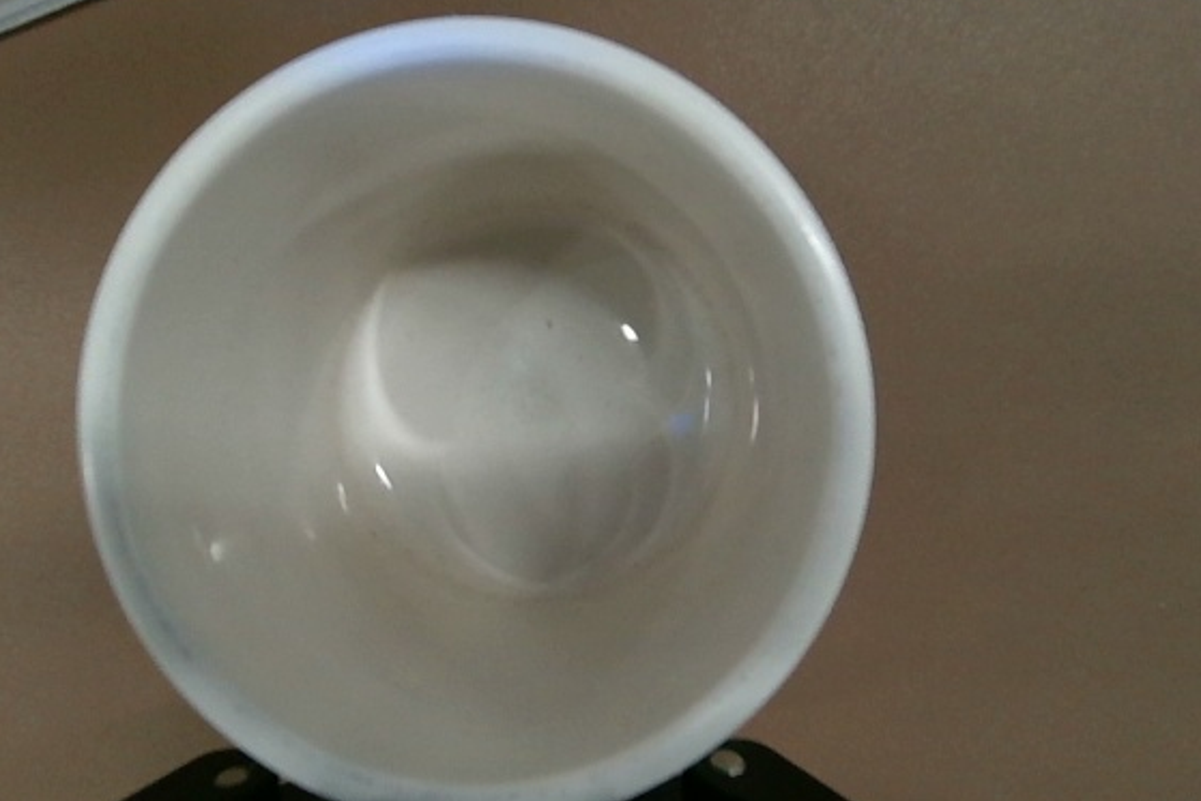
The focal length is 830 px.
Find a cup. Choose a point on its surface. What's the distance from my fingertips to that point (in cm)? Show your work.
Where the fingertips would meet: at (498, 686), depth ≈ 16.4 cm
Cup: at (478, 379), depth ≈ 17.5 cm
Ahead = object depth - fingertip depth = 17.5 - 16.4 = 1.1 cm
Right of the fingertips ≈ -0.5 cm
Down from the fingertips ≈ -6.1 cm
Straight-line distance = √(ahead² + right² + down²) = √(1.1² + (-0.5)² + (-6.1)²) = 6.2 cm
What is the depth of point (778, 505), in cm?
12.5
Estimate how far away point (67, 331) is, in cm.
20.0
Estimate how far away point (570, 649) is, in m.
0.147
